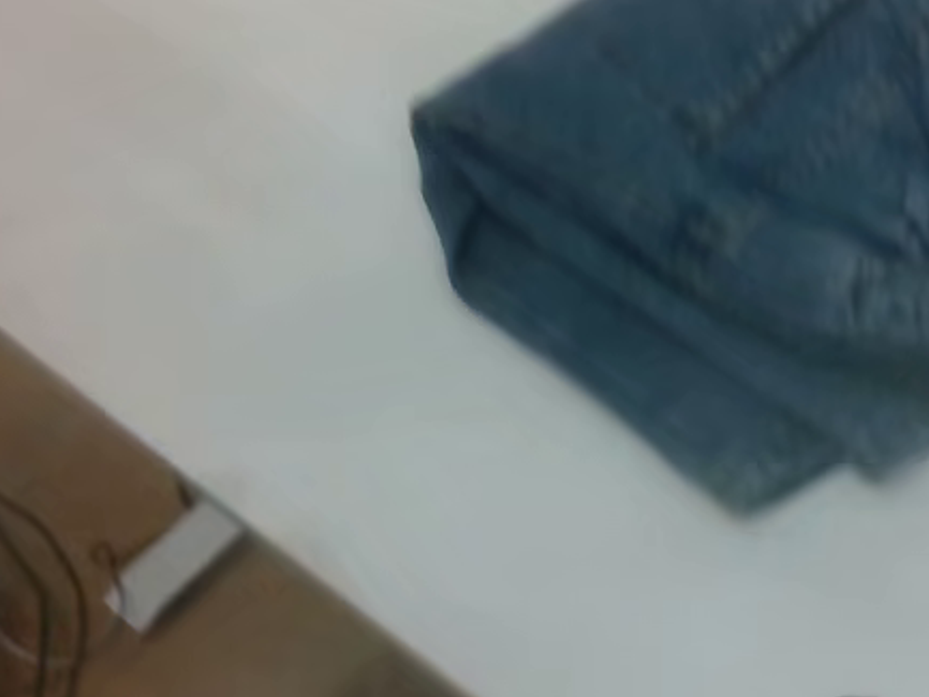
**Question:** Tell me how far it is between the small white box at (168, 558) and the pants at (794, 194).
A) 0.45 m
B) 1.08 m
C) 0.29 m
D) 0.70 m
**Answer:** C

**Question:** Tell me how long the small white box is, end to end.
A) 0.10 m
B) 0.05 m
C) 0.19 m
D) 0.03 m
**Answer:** B

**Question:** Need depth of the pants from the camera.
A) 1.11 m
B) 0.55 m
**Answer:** B

